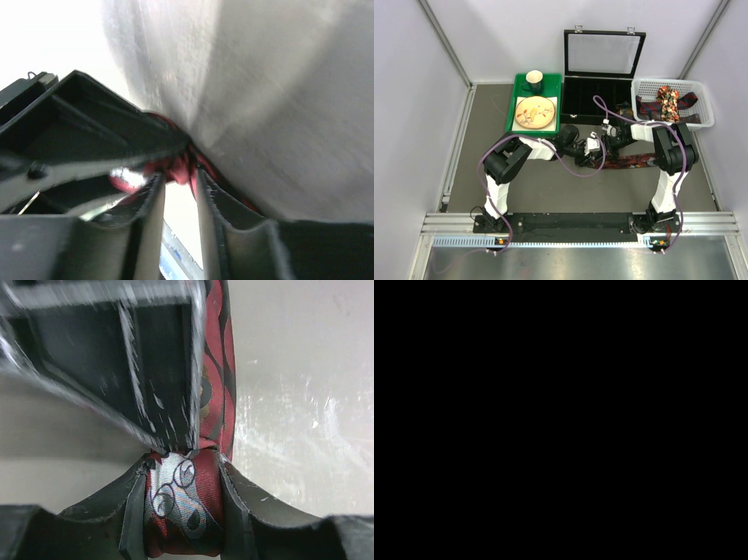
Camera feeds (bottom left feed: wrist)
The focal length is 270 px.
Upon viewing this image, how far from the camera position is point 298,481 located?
0.508ft

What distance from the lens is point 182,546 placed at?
0.341 ft

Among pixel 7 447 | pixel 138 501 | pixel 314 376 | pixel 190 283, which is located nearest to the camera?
pixel 190 283

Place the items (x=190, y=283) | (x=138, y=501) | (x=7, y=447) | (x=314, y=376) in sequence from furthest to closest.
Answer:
1. (x=314, y=376)
2. (x=7, y=447)
3. (x=138, y=501)
4. (x=190, y=283)

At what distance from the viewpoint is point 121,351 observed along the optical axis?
0.307 feet

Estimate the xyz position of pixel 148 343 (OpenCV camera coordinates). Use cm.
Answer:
(-1.3, -2.5, 9.0)

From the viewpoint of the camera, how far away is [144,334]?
0.088 metres

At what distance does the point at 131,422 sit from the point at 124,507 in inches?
1.55

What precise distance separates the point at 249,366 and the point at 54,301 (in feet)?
0.399

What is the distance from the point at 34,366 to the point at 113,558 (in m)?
0.064

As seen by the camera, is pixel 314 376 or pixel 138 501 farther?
pixel 314 376

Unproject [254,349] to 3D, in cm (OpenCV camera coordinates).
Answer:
(4.3, -4.4, 16.9)

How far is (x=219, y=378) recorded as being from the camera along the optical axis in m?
0.116

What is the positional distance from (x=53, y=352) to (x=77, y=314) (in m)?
0.016

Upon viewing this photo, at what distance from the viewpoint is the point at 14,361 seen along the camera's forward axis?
8.3cm

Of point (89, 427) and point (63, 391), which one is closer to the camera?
point (63, 391)

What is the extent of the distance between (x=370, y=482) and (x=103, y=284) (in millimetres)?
174

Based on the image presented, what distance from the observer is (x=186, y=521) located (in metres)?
0.103

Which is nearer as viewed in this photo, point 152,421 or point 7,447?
point 152,421

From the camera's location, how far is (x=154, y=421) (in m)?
0.105

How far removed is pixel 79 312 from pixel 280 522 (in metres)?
0.082

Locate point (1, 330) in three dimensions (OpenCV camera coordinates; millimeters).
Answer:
(-55, -27, 78)

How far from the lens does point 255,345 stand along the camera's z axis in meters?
0.170
